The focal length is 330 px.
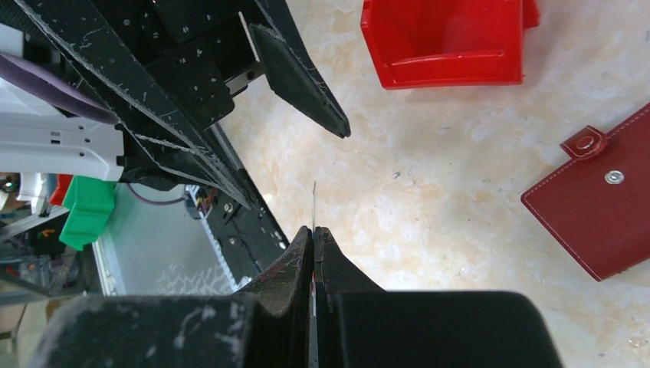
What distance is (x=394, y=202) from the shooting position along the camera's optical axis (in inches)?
13.30

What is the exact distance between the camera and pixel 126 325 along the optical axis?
0.031 m

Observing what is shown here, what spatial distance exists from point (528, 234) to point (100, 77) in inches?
11.65

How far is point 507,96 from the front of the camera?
276 millimetres

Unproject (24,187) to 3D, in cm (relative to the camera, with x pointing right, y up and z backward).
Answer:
(-100.6, -0.4, -109.3)

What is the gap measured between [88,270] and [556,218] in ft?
12.191

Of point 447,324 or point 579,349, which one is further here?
point 579,349

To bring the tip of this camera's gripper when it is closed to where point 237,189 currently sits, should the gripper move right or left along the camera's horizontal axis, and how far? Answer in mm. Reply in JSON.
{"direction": "left", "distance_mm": 38}

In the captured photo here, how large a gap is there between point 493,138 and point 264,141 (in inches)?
11.91

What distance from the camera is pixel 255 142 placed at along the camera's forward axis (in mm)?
487

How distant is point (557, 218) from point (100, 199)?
881mm

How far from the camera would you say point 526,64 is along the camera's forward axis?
268 mm

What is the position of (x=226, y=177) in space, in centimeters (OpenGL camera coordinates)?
(-4.8, 0.4, -16.0)

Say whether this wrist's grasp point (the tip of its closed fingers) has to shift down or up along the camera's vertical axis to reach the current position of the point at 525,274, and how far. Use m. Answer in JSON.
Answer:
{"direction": "down", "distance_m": 0.050}

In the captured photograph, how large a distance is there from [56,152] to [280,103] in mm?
268

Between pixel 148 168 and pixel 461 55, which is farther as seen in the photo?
pixel 148 168

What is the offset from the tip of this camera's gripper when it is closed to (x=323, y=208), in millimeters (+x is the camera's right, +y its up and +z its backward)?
(1, -6, -248)

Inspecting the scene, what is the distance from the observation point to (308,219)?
411 millimetres

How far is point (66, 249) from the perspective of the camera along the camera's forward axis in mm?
2832

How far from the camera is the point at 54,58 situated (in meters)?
0.231

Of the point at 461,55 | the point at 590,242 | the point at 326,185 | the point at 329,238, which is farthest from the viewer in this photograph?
the point at 326,185

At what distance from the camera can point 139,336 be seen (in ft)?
0.101

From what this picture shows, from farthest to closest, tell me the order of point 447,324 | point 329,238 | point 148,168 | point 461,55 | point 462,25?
point 148,168
point 462,25
point 461,55
point 329,238
point 447,324

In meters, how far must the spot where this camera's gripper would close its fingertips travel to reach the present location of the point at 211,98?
0.110

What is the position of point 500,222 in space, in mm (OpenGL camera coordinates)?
(145, -30, -274)

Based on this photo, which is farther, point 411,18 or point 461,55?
point 411,18

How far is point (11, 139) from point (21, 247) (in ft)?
10.340
